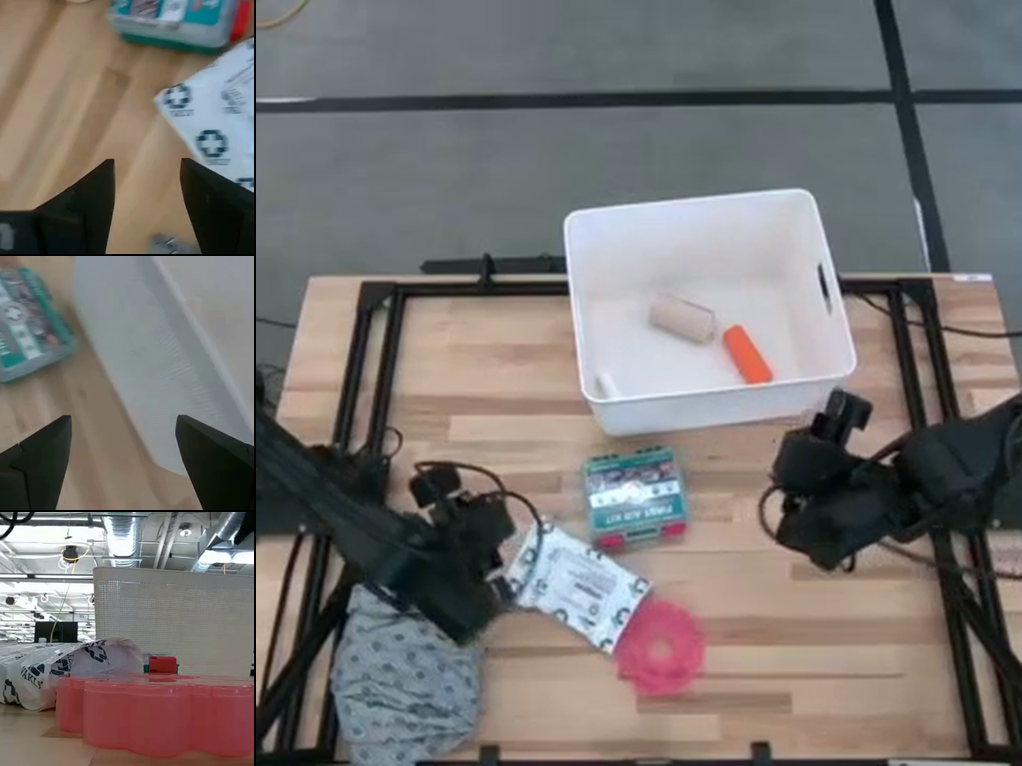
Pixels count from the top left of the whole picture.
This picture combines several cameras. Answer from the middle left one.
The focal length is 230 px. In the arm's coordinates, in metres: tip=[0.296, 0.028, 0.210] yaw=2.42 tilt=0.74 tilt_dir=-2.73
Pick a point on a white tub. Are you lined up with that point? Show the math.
White tub: at (157, 368)
Spot straight below the gripper: (49, 445)
Gap right in the image ≈ 0.090 m
Gap up in the image ≈ 0.076 m
Image right, in the arm's axes = (cos(yaw), sin(yaw)) = (cos(2.42), sin(2.42)) = (-0.751, 0.661)
Image up, in the arm's axes = (-sin(yaw), cos(yaw)) = (-0.661, -0.751)
Move = gap right × image right + gap up × image up = 0.090 × (-0.751, 0.661) + 0.076 × (-0.661, -0.751) = (-0.118, 0.002) m
New position = tip + move = (0.296, 0.028) + (-0.118, 0.002) = (0.178, 0.030) m
Length of the move = √((-0.118)² + 0.002²) = 0.118 m
Lined up (within 0.02 m)? 0.118 ≥ 0.02, so no
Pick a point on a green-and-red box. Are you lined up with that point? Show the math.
Green-and-red box: at (9, 324)
Spot straight below the gripper: (49, 445)
Gap right in the image ≈ -0.069 m
Gap up in the image ≈ 0.148 m
Image right, in the arm's axes = (cos(yaw), sin(yaw)) = (cos(2.42), sin(2.42)) = (-0.751, 0.661)
Image up, in the arm's axes = (-sin(yaw), cos(yaw)) = (-0.661, -0.751)
Move = gap right × image right + gap up × image up = -0.069 × (-0.751, 0.661) + 0.148 × (-0.661, -0.751) = (-0.046, -0.157) m
New position = tip + move = (0.296, 0.028) + (-0.046, -0.157) = (0.250, -0.129) m
Length of the move = √((-0.046)² + (-0.157)²) = 0.164 m
Lined up (within 0.02 m)? 0.164 ≥ 0.02, so no
